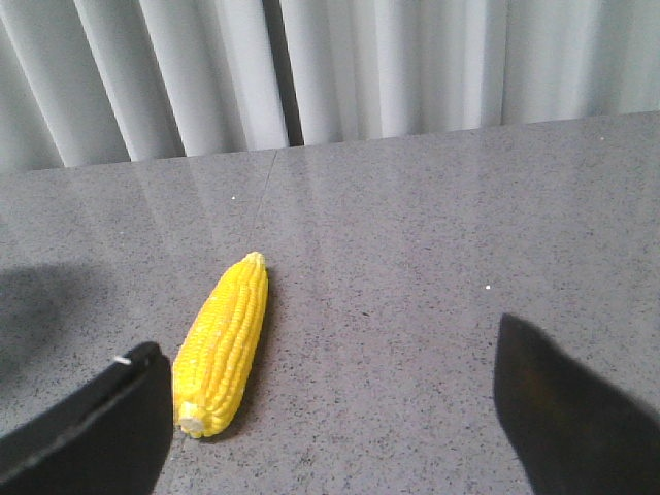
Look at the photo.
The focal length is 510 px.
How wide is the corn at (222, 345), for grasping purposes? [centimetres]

5.0 cm

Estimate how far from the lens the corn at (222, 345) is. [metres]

0.348 m

